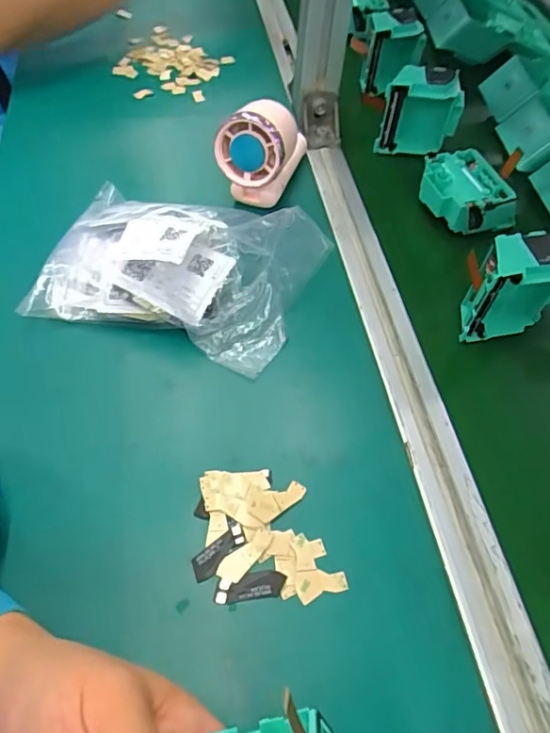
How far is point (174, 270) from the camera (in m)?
0.384
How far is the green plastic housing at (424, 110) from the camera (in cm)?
56.3
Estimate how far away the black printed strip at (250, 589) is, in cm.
30.7
